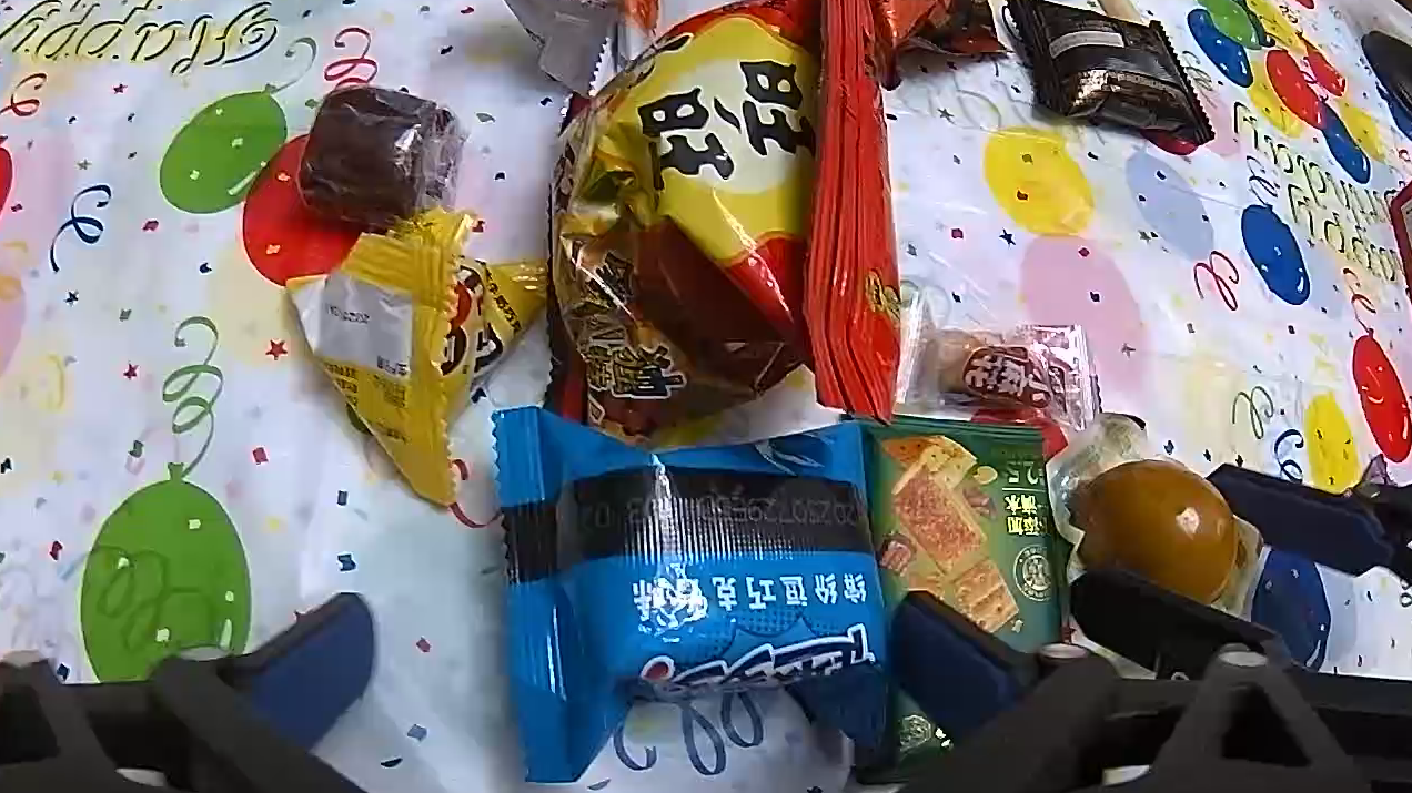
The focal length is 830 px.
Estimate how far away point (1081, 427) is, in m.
0.195
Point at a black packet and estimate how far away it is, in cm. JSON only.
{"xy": [1096, 67], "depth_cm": 23.7}
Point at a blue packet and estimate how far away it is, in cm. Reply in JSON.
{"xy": [707, 567], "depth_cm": 13.5}
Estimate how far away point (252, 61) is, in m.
0.217
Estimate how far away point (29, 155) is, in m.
0.196
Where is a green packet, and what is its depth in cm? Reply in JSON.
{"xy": [960, 497], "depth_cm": 17.6}
